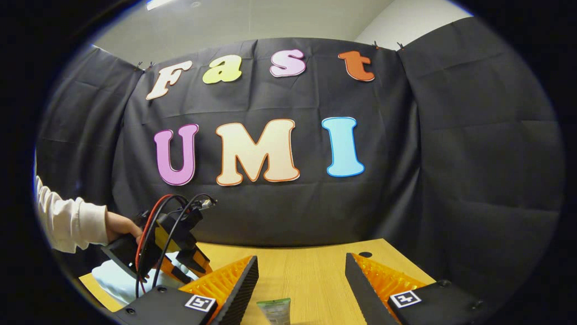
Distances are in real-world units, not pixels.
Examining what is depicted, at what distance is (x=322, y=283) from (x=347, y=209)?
0.384 m

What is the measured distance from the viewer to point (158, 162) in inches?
29.10

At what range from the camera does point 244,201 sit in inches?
28.66

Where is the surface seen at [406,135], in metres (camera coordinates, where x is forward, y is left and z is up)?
(0.758, -0.593, 0.172)

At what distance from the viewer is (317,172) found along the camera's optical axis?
741 millimetres

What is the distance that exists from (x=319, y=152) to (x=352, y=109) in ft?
0.969

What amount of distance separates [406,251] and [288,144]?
0.893 metres

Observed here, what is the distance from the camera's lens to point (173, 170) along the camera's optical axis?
2.395ft

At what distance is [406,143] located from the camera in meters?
0.752

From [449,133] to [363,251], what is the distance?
0.724m

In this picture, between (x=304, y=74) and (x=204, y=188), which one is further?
(x=304, y=74)

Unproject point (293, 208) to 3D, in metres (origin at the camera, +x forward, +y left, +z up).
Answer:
(0.728, -0.021, -0.220)

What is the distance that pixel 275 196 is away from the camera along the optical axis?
2.395 feet

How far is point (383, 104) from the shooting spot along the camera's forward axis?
77.8 cm

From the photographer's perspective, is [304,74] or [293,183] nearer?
[293,183]

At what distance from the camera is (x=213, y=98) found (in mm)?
800
